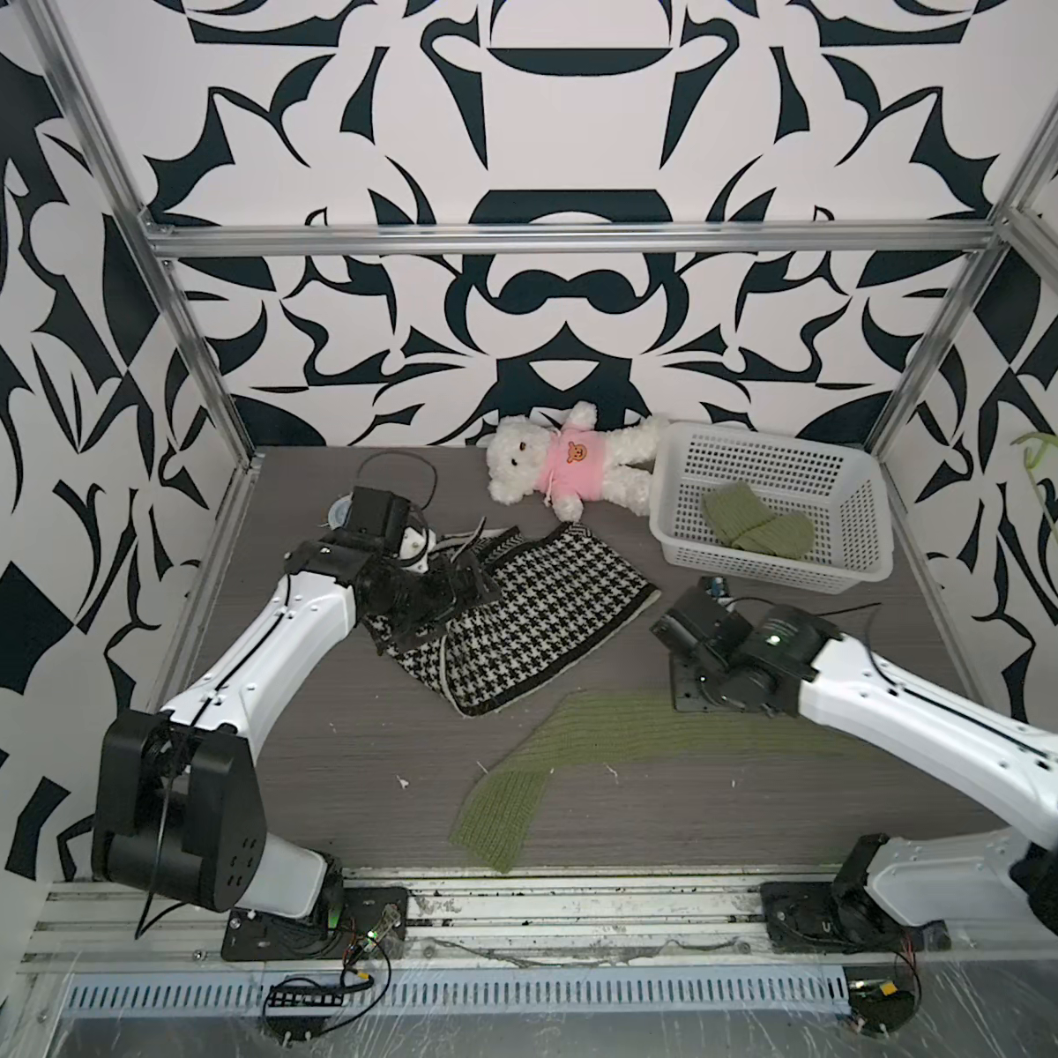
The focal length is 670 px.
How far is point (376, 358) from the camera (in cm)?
111.0
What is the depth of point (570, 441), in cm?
111.2
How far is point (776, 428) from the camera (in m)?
1.239
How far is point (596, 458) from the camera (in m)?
1.100
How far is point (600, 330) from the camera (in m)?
1.079
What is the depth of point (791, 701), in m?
0.543
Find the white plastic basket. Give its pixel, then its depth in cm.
(693, 464), 115.8 cm
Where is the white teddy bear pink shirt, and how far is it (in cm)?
(574, 463), 109.4 cm
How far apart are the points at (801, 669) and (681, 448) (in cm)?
65.1
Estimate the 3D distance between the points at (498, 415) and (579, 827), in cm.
69.2
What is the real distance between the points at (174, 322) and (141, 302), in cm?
4.8
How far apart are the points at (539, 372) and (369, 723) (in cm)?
62.2
